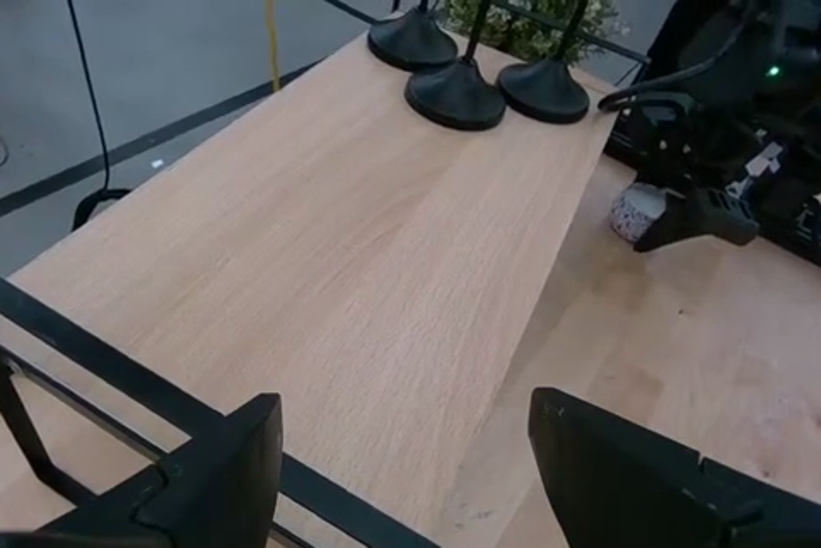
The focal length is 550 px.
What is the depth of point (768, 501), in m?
0.062
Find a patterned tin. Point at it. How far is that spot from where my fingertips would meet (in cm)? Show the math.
Where the fingertips would meet: at (402, 409), depth: about 11.0 cm
Patterned tin: at (637, 212), depth: about 53.4 cm
Ahead = object depth - fingertip depth = 53.4 - 11.0 = 42.4 cm
Right of the fingertips: about 26.8 cm
Down from the fingertips: about -11.6 cm
Total distance = sqrt(ahead^2 + right^2 + down^2) = sqrt(42.4^2 + 26.8^2 + (-11.6)^2) = 51.5 cm
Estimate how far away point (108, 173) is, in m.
1.759
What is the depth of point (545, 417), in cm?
9.9
